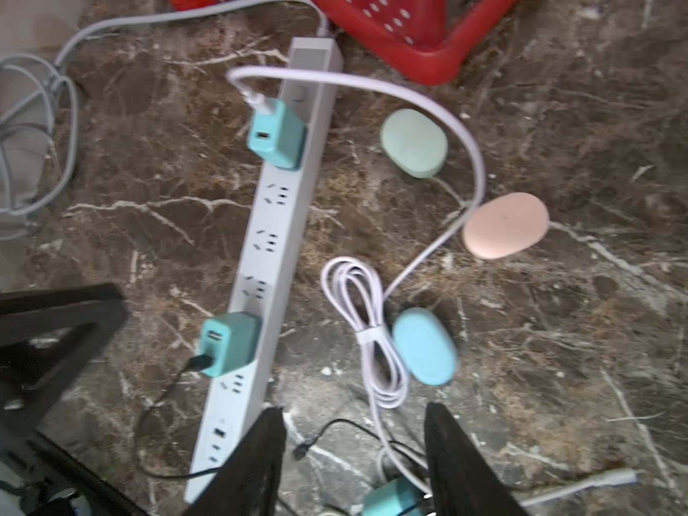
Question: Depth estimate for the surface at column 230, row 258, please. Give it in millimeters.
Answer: The camera is 321 mm from the surface at column 230, row 258.

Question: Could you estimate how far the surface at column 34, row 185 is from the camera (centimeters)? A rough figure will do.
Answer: 45 cm, roughly.

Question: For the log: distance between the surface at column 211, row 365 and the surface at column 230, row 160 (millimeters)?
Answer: About 211 mm apart.

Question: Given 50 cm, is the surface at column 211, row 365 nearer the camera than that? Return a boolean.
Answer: True

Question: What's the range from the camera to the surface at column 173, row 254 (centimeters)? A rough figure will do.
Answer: 35 cm, roughly.

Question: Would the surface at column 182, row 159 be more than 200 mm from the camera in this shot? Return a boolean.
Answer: True

